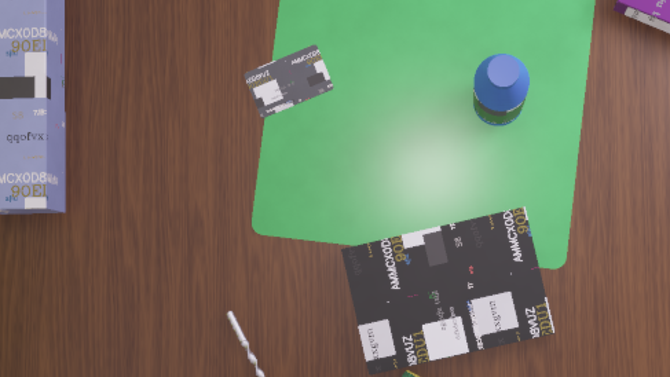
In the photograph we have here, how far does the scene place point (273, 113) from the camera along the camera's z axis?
1.177 m

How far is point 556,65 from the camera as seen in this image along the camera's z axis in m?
1.146

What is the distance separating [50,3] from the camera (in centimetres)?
117.6

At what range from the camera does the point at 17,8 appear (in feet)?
3.828

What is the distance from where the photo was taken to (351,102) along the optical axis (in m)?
1.168

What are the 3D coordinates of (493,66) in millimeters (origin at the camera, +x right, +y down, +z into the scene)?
(149, -114, 1003)

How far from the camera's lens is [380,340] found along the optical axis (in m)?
1.120

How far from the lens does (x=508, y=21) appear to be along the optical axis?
1.157 meters

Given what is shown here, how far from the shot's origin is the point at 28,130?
115.1cm

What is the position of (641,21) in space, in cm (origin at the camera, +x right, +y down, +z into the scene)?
(32.9, -17.9, 113.8)

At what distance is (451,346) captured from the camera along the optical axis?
3.643 ft
